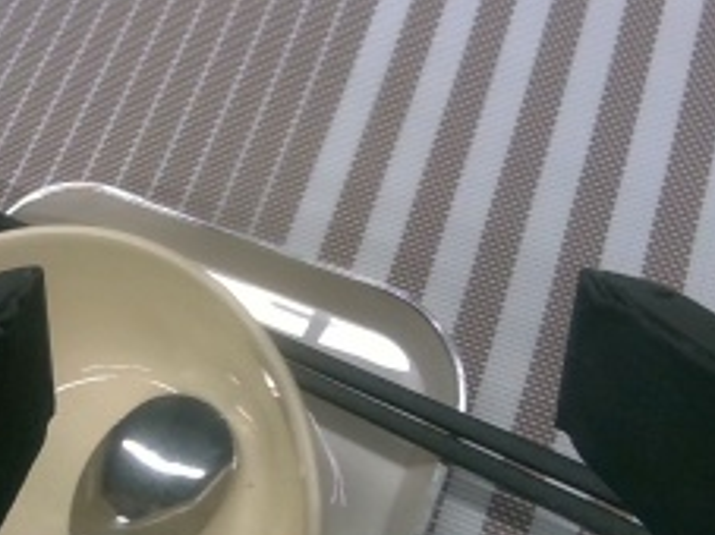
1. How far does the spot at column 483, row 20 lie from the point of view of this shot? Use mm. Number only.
242
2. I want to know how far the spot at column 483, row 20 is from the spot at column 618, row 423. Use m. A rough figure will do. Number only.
0.19
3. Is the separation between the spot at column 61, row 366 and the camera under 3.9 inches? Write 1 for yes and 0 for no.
0
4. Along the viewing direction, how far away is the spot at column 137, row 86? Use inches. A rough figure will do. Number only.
9
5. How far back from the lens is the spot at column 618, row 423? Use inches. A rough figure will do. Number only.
3
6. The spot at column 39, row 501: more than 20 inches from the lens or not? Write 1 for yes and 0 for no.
0
